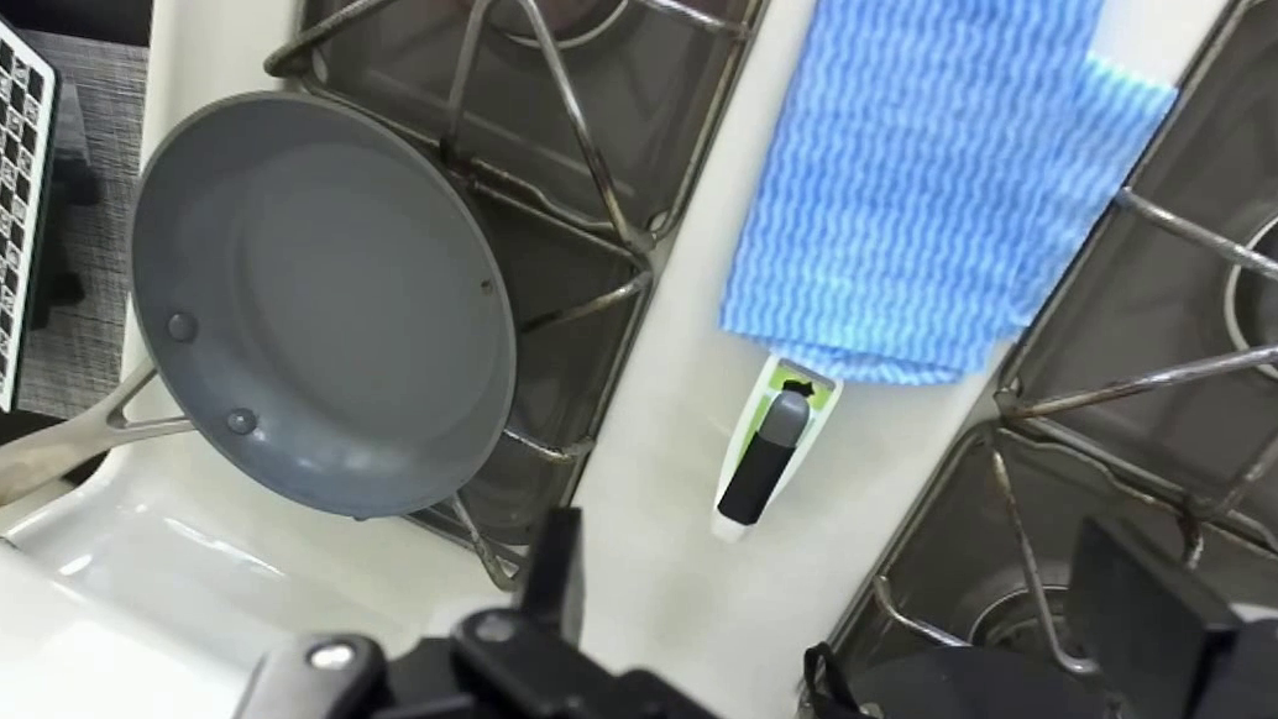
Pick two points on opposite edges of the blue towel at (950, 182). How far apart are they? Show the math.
Real span ~ 14.3 cm
Endpoints: (779, 126), (1089, 228)
Apparent span = sqrt((1089 - 779)**2 + (228 - 126)**2) = 326 px
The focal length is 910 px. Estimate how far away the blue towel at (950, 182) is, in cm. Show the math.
Distance = focal length * real span / apparent span = 910 * 14.3 / 326 = 39.9 cm
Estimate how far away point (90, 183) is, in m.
0.725
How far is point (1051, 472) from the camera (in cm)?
45.1
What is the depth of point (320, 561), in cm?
59.7
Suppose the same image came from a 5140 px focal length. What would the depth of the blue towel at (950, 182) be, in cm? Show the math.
Distance = focal length * real span / apparent span = 5140 * 14.3 / 326 = 225.5 cm
